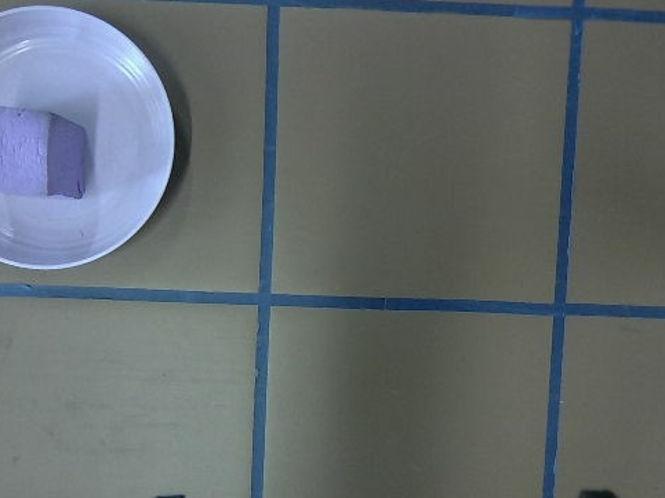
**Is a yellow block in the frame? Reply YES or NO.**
NO

**Camera-to-lavender plate range (millimetres)?**
508 millimetres

